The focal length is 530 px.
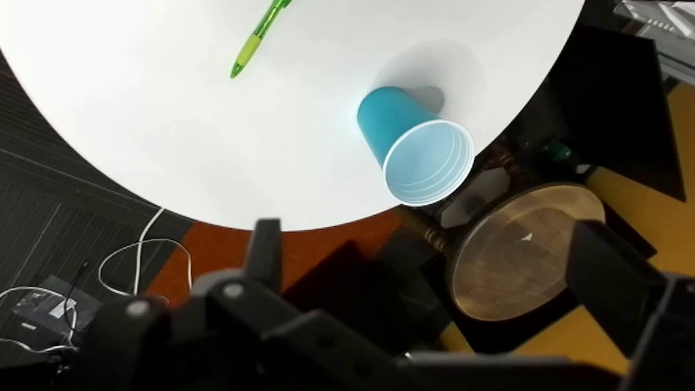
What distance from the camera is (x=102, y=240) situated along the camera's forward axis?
135.0cm

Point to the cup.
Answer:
(410,141)

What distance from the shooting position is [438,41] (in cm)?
58.2

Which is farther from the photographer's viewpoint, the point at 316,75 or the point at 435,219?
the point at 435,219

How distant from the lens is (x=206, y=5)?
472 mm

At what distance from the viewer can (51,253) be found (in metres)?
1.325

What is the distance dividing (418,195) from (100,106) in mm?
315

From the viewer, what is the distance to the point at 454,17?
57.3 centimetres

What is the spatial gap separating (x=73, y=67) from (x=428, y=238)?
2.468ft

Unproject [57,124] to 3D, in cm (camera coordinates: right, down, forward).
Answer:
(-25.9, -6.3, 46.4)

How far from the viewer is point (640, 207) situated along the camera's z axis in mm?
1512

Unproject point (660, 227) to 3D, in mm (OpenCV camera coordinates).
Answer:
(823, 84, 1451)

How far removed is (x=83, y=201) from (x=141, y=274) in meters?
0.281

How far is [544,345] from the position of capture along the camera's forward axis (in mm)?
1654

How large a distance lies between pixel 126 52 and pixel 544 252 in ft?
3.033

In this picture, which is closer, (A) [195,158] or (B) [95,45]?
(B) [95,45]

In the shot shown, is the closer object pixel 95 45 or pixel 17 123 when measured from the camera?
pixel 95 45

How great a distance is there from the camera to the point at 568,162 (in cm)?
169.8
